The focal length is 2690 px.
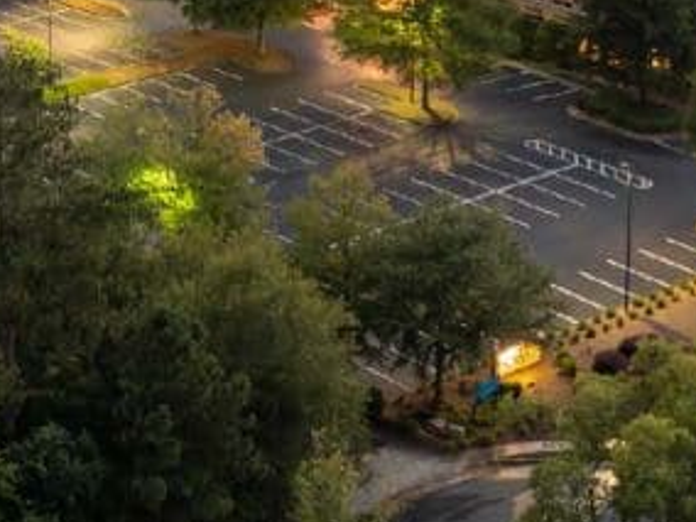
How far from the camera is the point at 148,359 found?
77.9 m

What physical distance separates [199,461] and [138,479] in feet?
7.23

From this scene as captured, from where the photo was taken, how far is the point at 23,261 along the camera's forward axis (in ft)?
260

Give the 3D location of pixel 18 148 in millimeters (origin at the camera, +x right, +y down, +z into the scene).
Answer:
(-9691, -3312, 79092)

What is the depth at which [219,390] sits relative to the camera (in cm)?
7799

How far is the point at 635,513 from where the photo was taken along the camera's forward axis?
7911cm

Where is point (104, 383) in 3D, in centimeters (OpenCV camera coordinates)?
(-710, 360, 7870)

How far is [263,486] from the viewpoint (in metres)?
79.9

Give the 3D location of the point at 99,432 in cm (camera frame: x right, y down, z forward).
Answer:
(-725, 503, 7874)

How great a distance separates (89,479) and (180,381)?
3.84 m

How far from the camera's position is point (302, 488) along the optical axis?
253ft

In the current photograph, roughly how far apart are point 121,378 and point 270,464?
544 centimetres

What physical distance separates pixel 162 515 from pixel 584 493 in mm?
12422

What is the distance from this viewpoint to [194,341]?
78.0 m

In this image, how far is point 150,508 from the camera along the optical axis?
7686cm

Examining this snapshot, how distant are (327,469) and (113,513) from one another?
6243 millimetres

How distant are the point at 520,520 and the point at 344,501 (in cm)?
636

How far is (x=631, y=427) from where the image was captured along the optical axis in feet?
260
